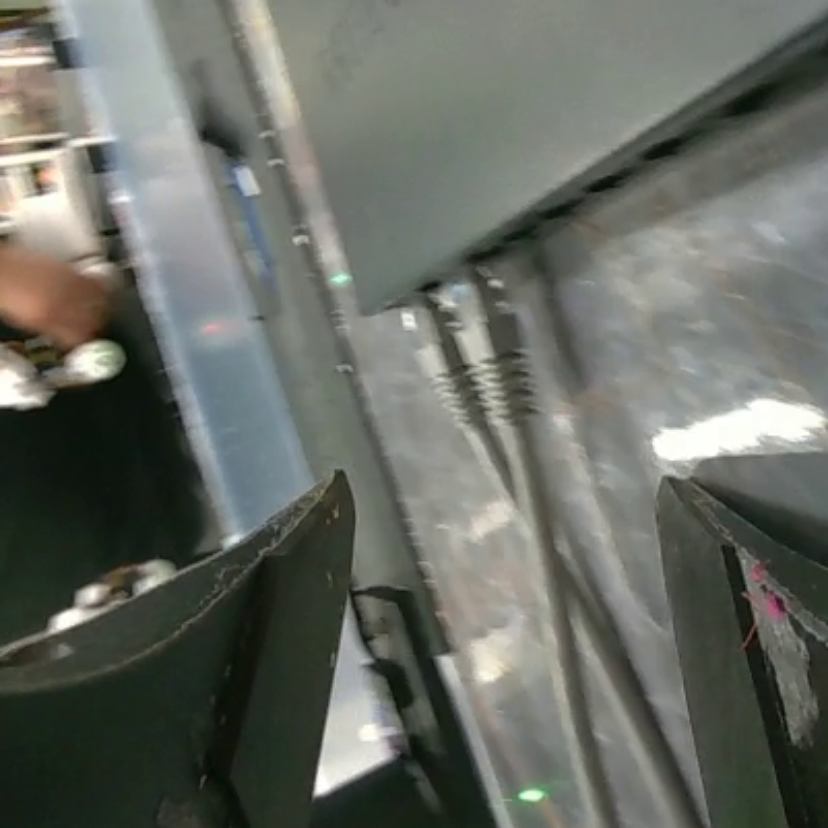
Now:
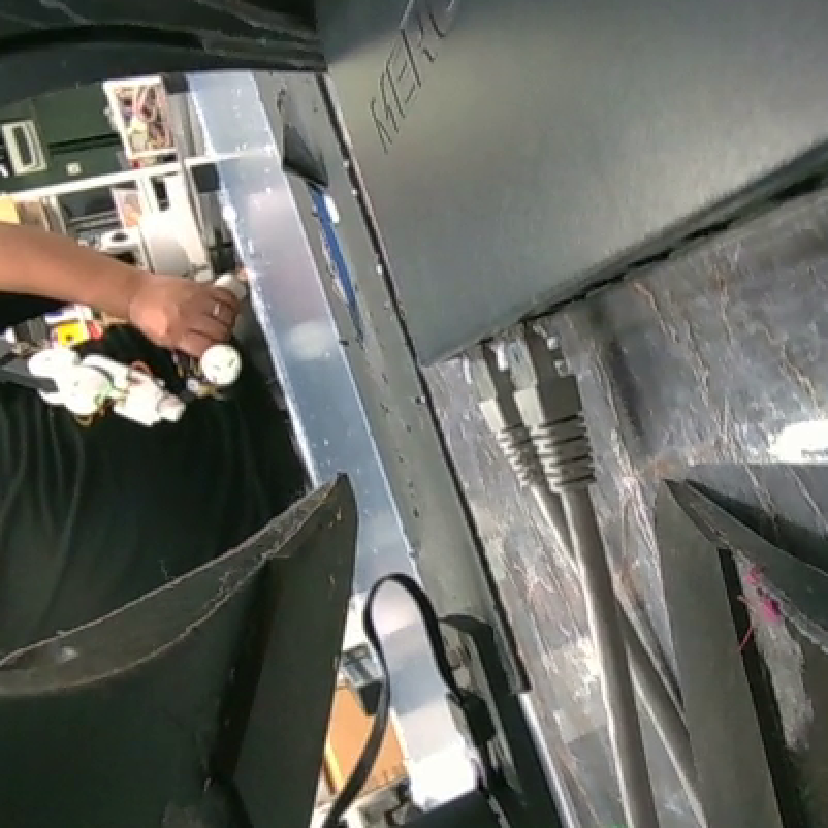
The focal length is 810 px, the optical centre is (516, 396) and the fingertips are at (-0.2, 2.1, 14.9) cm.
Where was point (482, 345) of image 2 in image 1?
[422, 293]
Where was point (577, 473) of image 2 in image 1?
[519, 406]
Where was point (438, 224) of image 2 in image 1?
[394, 165]
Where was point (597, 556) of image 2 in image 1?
[537, 493]
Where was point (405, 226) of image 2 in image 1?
[350, 174]
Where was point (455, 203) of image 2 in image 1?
[410, 146]
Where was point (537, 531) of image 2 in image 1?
[468, 484]
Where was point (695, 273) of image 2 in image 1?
[634, 208]
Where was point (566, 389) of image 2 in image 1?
[508, 327]
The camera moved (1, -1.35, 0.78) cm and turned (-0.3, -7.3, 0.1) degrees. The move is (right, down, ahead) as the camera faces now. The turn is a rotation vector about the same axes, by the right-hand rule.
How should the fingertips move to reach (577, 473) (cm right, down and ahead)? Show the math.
Same point in image 1: (519, 406)
Lens distortion: small
With the camera's turn undone = (519, 406) rotated by (0.3, 7.3, -0.1) degrees = (623, 402)
Shift in y = 402 - 473 = -71 px
Pixels from centre = 402 - 396 = 6 px
Depth = (focal length * move down - pixels from centre * move ahead) / shift = (810 * (-1.35) - 6 * 0.78) / (-71) = (-1093.5 - 4.68) / (-71) = -1098.18 / (-71) = 15.5 cm
Right of the camera = (x - centre x) * depth / focal length = (577 - 516) * 15.5 / 810 = 1.2 cm
Down from the camera = (y - centre y) * depth / focal length = (473 - 396) * 15.5 / 810 = 1.5 cm
From the fingertips = (right, down, depth) - fingertips = (1.2, 1.5, 15.5) - (-0.2, 2.1, 14.9) = (1.4, -0.6, 0.6) cm
Between the fingers? maybe
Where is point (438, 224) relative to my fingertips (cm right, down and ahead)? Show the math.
Same point in image 1: (394, 165)
Lens distortion: small
With the camera's turn undone = (394, 165) rotated by (0.3, 7.3, -0.1) degrees = (498, 163)
Shift in y = 163 - 224 = -61 px
Pixels from centre = 163 - 396 = -233 px
Depth = (focal length * move down - pixels from centre * move ahead) / shift = (810 * (-1.35) - (-233) * 0.78) / (-61) = (-1093.5 - (-181.74)) / (-61) = -911.76 / (-61) = 14.9 cm
Right of the camera = (x - centre x) * depth / focal length = (438 - 516) * 14.9 / 810 = -1.4 cm
Down from the camera = (y - centre y) * depth / focal length = (224 - 396) * 14.9 / 810 = -3.2 cm
From the fingertips = (right, down, depth) - fingertips = (-1.4, -3.2, 14.9) - (-0.2, 2.1, 14.9) = (-1.2, -5.3, 0.0) cm
Between the fingers? no
